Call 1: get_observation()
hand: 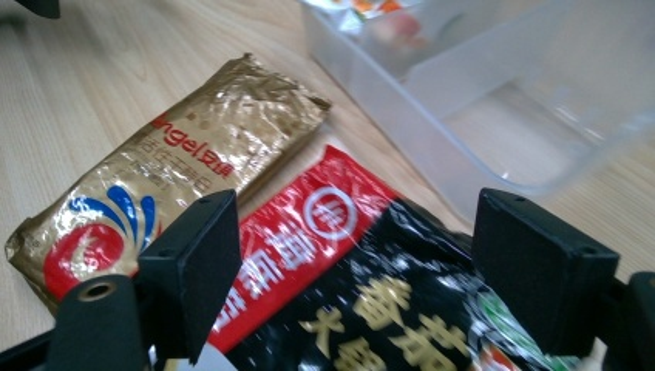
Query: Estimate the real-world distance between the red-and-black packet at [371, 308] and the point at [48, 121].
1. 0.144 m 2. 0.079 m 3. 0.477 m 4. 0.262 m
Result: 4. 0.262 m
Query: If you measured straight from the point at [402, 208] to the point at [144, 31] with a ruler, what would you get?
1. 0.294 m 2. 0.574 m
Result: 1. 0.294 m
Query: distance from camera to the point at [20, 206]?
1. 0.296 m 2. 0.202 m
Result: 2. 0.202 m
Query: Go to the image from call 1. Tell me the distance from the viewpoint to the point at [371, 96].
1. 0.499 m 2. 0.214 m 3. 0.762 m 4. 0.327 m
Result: 2. 0.214 m
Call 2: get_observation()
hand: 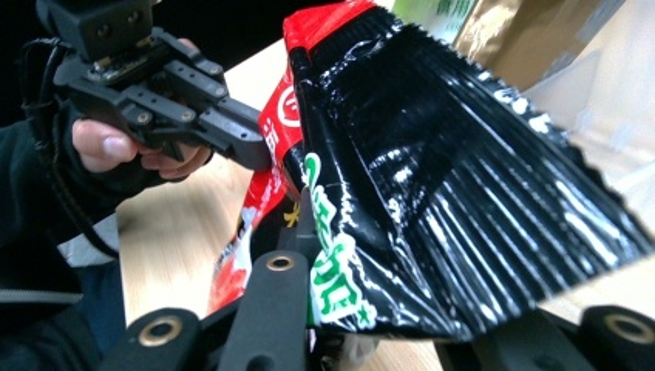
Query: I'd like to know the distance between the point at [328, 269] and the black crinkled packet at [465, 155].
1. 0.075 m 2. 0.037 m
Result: 2. 0.037 m
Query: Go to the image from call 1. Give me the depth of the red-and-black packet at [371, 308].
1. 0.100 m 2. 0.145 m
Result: 2. 0.145 m
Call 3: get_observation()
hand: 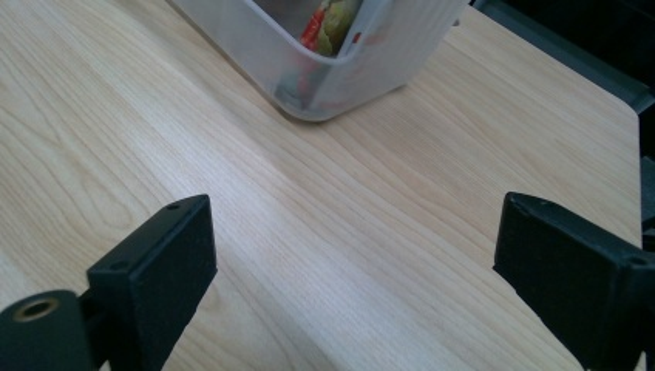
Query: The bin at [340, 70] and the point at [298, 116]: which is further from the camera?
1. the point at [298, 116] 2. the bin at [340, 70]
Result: 1. the point at [298, 116]
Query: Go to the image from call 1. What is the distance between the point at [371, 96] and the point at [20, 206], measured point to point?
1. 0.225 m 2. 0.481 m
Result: 1. 0.225 m
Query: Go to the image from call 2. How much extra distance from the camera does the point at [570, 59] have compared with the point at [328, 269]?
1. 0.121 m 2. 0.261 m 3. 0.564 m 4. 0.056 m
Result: 1. 0.121 m
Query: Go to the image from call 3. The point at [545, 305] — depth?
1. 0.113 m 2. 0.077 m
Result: 2. 0.077 m
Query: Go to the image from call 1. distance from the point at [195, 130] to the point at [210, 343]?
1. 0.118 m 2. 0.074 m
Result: 1. 0.118 m
